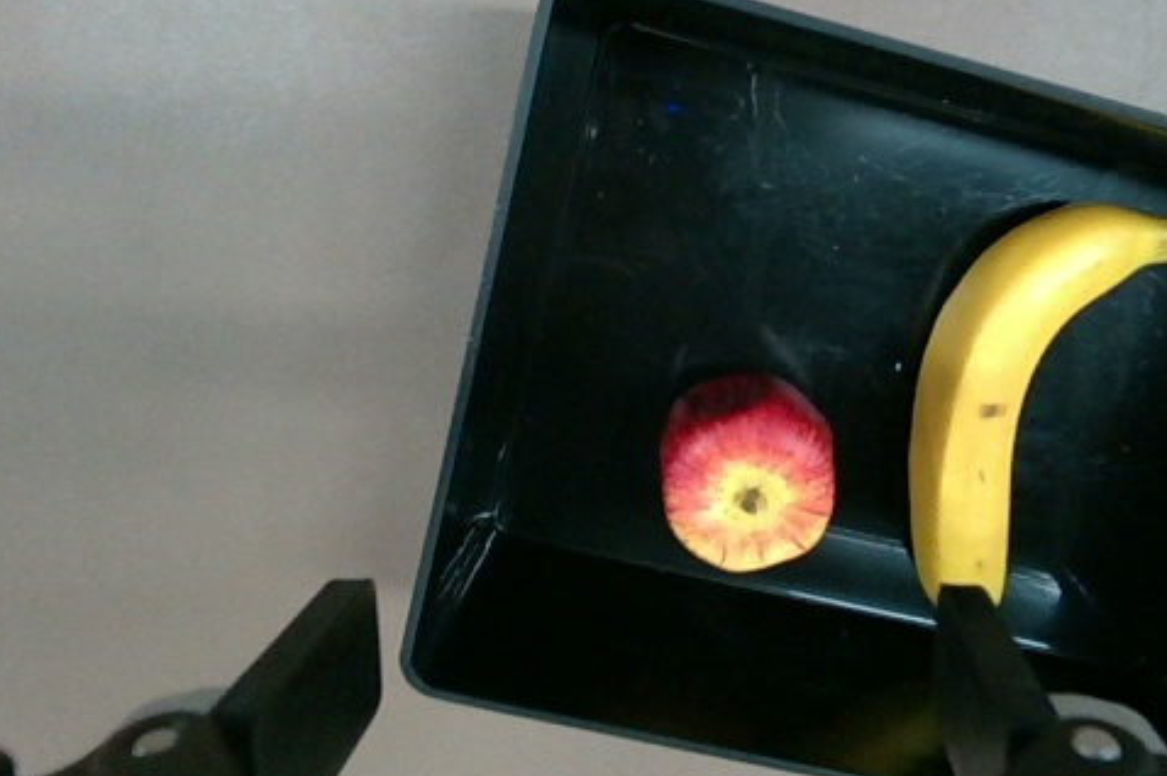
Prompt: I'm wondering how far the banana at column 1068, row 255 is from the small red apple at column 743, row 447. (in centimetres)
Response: 13.9 cm.

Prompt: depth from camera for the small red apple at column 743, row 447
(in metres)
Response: 0.334 m.

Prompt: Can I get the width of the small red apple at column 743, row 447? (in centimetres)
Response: 6.1 cm.

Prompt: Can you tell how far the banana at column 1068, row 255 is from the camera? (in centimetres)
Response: 34.9 cm.

